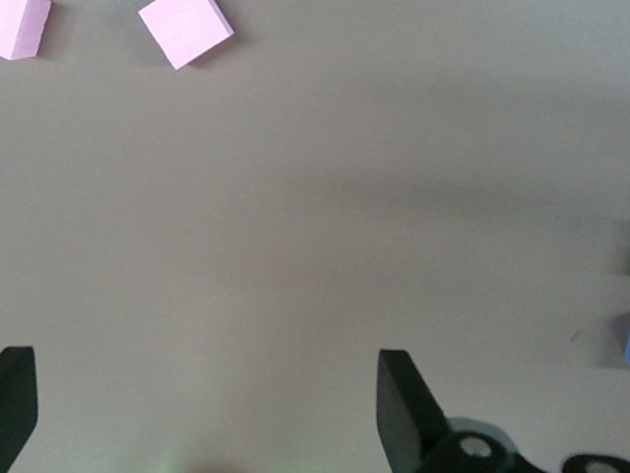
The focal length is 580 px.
In this image, how far are the gripper's fingertips from the pink block at (186, 23)? Measure in centimetres. Just the number.
Answer: 41.6
